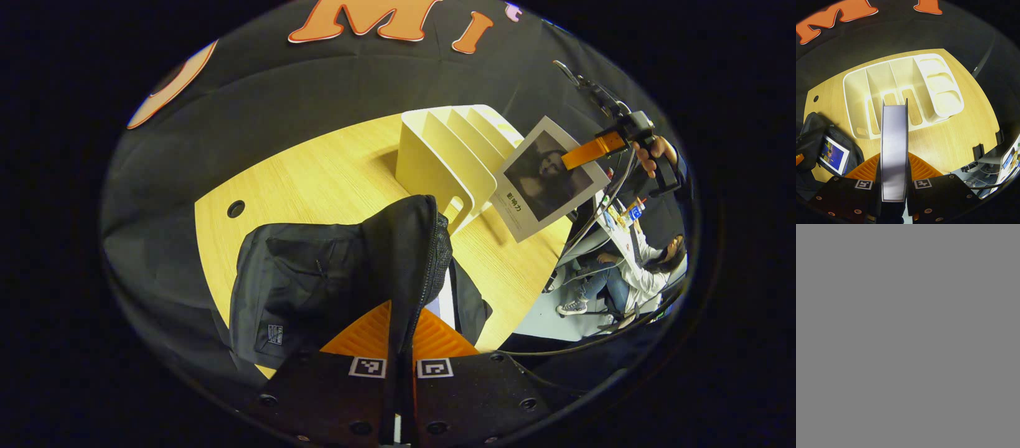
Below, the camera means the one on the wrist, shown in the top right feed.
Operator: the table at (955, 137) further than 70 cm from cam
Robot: No.
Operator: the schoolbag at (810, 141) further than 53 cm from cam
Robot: No.
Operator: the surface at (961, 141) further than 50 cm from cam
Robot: No.
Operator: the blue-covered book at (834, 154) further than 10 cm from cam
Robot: Yes.
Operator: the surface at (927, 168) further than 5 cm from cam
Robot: Yes.
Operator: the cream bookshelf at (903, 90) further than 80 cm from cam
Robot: No.
